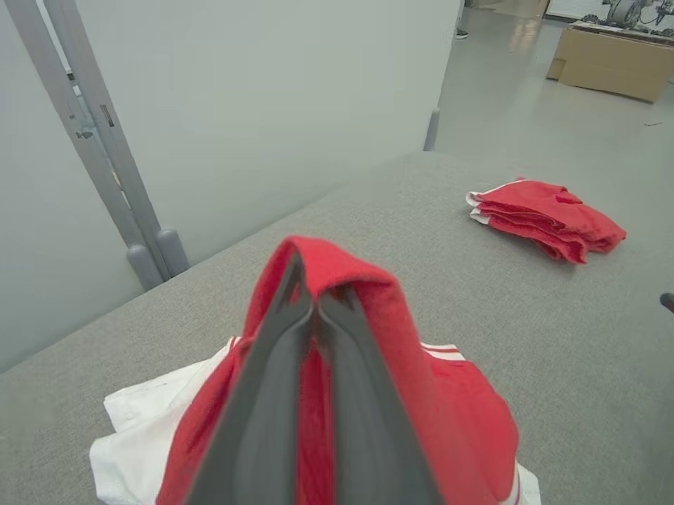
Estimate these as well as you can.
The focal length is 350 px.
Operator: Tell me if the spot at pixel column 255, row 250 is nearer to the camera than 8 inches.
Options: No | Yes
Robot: No
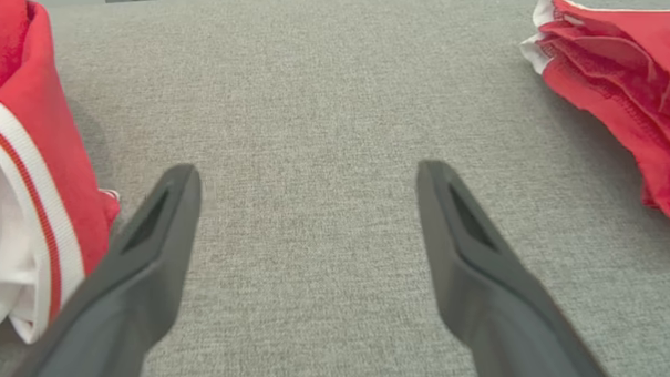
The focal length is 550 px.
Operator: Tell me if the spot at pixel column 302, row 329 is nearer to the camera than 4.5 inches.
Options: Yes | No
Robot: No
